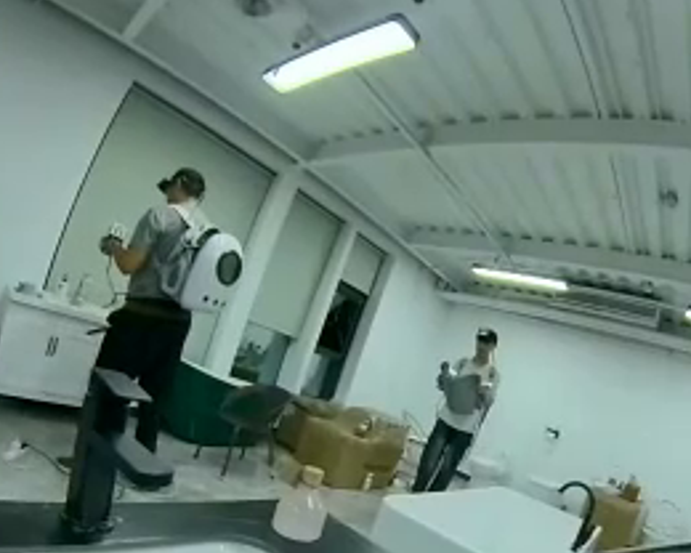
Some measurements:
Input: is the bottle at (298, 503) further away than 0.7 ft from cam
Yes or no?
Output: yes
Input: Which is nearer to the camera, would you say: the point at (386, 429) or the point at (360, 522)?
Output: the point at (360, 522)
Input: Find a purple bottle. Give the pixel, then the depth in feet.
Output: no purple bottle in this image
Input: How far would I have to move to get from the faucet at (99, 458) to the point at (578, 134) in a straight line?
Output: approx. 8.7 ft
